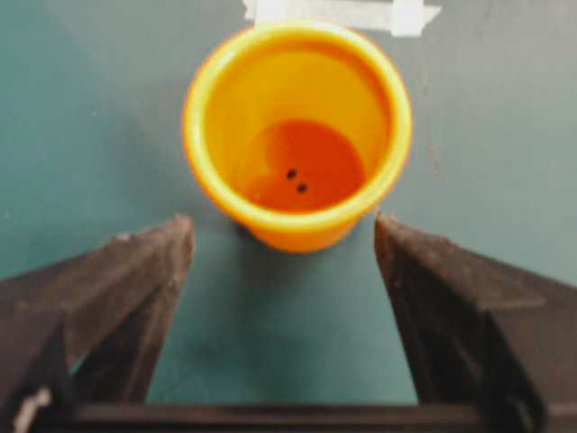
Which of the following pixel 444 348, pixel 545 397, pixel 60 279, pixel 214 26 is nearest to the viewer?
pixel 545 397

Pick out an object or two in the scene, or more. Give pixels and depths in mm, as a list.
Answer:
- cup (297,136): 183 mm

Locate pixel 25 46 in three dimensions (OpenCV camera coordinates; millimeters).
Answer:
(-99, -65, 224)

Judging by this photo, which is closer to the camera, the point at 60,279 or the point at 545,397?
the point at 545,397

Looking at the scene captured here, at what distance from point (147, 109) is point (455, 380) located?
0.144m

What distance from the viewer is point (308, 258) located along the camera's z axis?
0.623 ft

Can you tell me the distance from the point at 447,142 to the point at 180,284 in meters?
0.108

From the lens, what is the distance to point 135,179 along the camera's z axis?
20.2 centimetres

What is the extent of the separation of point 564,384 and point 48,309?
80 millimetres

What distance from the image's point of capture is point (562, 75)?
210 millimetres

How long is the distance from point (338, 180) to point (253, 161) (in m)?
0.028

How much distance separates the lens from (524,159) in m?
0.199

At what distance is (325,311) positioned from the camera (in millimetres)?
184

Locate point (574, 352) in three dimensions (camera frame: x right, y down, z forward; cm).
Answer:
(4.5, 2.1, 8.6)

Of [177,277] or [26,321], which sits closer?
[26,321]

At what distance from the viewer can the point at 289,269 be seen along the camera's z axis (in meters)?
0.189

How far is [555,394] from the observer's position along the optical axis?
0.256ft

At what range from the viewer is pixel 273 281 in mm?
188
